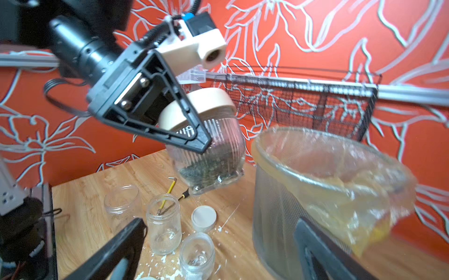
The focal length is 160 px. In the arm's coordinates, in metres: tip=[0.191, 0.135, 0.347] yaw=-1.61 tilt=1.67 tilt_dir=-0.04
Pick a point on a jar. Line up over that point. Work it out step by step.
Jar: pixel (164, 224)
Going straight down, the gripper lands: below the image
Error right in the image ≈ -0.126 m
Error up in the image ≈ 0.205 m
Image right, in the arm's axes = (cos(yaw), sin(yaw)) = (cos(-1.61), sin(-1.61)) = (-0.039, -0.999)
Image up, in the arm's axes = (-sin(yaw), cos(yaw)) = (0.999, -0.039)
Move = error right × image right + error up × image up = -0.126 × (-0.039, -0.999) + 0.205 × (0.999, -0.039) = (0.210, 0.118) m
New position = tip + move = (0.191, 0.135) + (0.210, 0.118) = (0.401, 0.253) m
Distance to move = √(0.210² + 0.118²) = 0.241 m
Lined up already (within 0.02 m)? 0.241 ≥ 0.02, so no
